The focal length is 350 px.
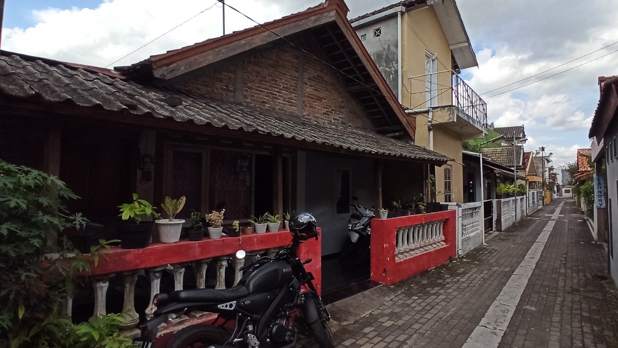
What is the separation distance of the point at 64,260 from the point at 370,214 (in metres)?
6.24

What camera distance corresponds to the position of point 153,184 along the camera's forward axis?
5.45 meters

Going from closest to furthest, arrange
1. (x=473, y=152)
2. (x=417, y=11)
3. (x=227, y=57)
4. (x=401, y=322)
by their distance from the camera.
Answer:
(x=401, y=322), (x=227, y=57), (x=417, y=11), (x=473, y=152)

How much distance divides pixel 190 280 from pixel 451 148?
33.1 ft

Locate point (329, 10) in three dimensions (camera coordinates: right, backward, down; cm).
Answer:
(44, -718, -336)

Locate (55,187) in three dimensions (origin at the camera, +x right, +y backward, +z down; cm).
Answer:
(-176, -265, 9)

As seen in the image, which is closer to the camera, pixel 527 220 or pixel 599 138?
pixel 599 138

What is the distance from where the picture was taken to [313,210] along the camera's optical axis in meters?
8.23

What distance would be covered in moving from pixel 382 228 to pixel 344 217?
276 centimetres

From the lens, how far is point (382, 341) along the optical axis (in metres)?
4.26

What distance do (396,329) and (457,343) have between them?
770mm

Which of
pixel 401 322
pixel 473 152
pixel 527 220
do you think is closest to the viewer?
pixel 401 322

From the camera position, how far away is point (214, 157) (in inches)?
250

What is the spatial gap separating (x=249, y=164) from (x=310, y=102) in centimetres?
208

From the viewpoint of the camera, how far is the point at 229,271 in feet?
13.9

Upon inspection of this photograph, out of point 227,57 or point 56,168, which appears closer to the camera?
point 56,168

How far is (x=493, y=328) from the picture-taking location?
460 cm

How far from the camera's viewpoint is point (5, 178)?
7.96 ft

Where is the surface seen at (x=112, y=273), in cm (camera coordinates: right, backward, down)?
(-158, -304, 80)

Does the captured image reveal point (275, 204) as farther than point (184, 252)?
Yes

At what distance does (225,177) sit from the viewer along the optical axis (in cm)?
654

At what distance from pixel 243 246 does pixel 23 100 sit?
7.50 feet

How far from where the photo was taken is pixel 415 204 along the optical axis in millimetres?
8642
